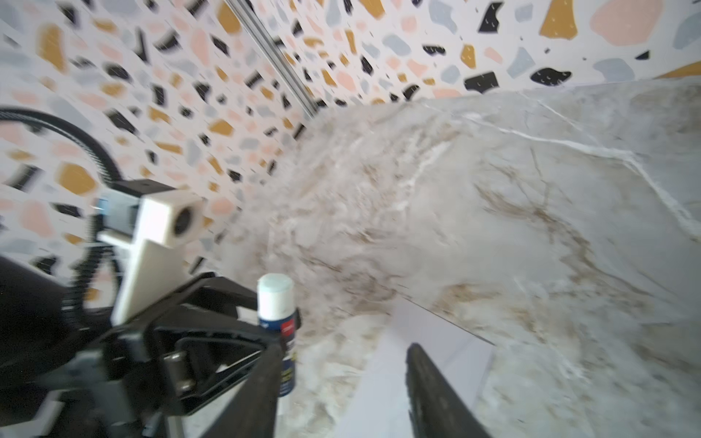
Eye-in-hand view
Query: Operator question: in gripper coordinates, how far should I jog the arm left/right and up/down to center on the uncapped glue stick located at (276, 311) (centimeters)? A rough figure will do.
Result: 4 cm left, 4 cm down
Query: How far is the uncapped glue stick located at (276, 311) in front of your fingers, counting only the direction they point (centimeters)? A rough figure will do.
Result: 6 cm
